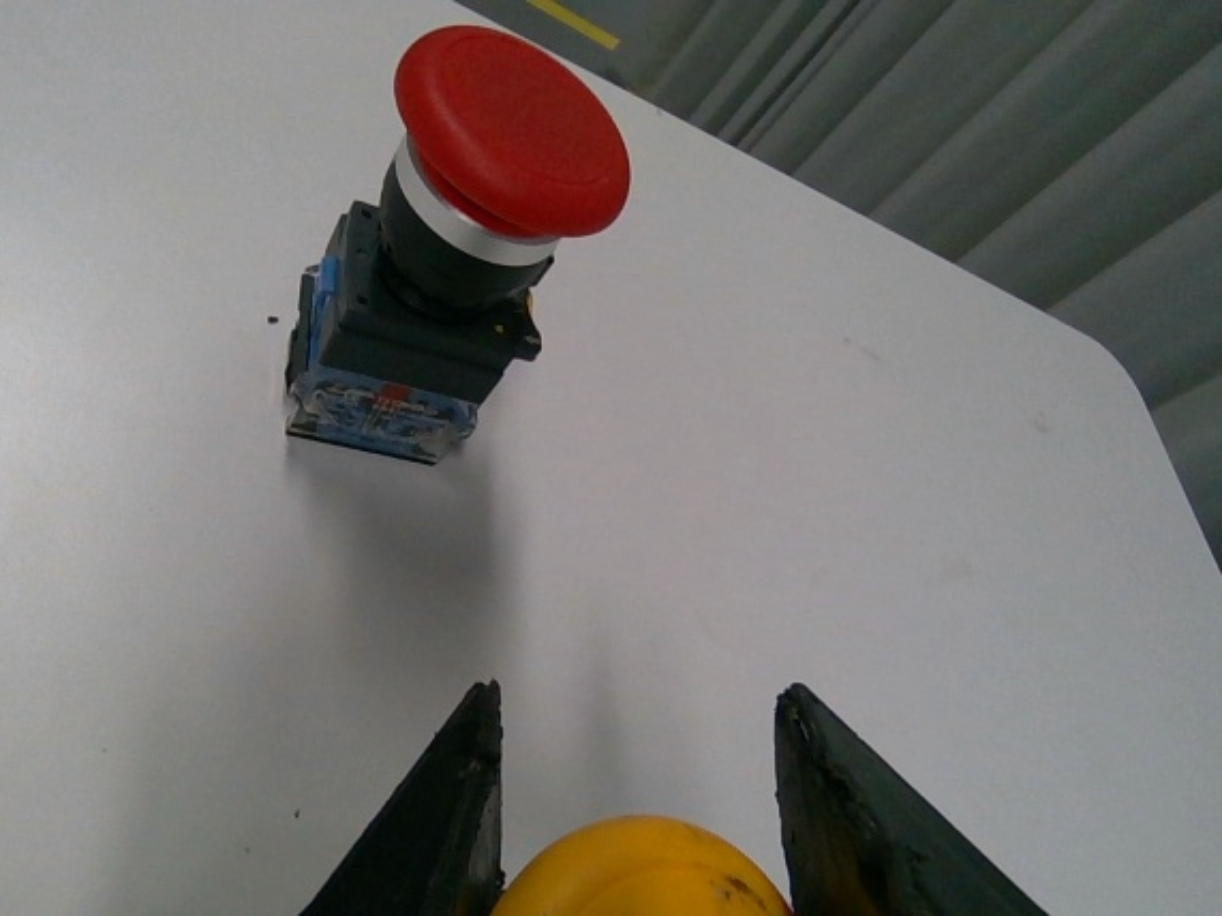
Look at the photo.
Let's figure out how wide the red-capped button is. No need to be exact. Answer in a sentence. -> It measures about 0.04 m.
